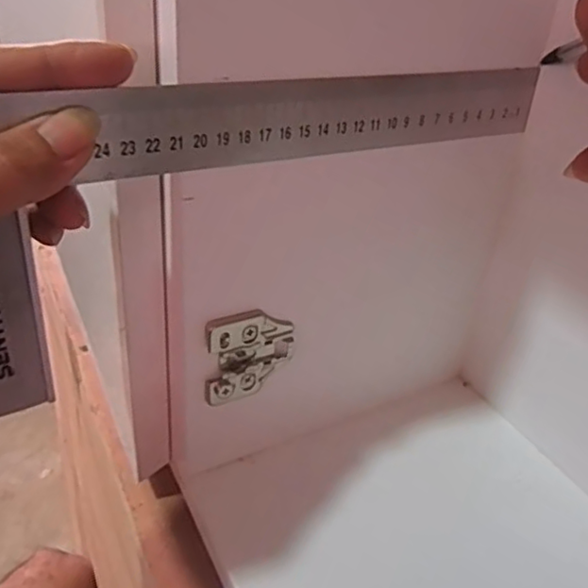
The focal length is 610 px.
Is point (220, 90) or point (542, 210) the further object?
point (542, 210)

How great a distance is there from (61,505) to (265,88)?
42.69 inches

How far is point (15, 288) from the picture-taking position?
23.9 cm

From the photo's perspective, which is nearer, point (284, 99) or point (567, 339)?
point (284, 99)

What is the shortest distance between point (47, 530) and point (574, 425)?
3.284 ft

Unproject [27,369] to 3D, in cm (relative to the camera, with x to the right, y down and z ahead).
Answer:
(-10.9, 3.0, 26.1)

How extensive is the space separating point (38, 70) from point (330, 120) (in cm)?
12.5

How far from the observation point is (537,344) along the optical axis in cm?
37.0

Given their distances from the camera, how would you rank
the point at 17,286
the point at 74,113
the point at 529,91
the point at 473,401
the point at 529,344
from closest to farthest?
the point at 74,113
the point at 17,286
the point at 529,91
the point at 529,344
the point at 473,401

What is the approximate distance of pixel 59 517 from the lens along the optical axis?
1.133 metres

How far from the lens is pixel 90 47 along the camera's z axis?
21.1cm

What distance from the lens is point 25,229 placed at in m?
0.229

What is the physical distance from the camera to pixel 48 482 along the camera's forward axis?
1.197m

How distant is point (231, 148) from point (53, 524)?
104.9 centimetres

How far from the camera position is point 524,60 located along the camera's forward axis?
0.315 metres

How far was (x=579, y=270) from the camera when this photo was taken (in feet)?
1.108

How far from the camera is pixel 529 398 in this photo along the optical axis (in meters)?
0.381

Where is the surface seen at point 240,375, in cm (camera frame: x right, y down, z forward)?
(-2.8, 4.2, 33.0)

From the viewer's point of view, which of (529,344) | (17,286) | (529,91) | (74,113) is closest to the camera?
(74,113)

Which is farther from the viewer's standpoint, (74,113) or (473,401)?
(473,401)

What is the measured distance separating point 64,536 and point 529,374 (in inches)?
38.05

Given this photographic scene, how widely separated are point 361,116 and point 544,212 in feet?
0.449

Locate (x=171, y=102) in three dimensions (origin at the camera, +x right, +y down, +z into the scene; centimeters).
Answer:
(-4.8, -7.6, 23.5)
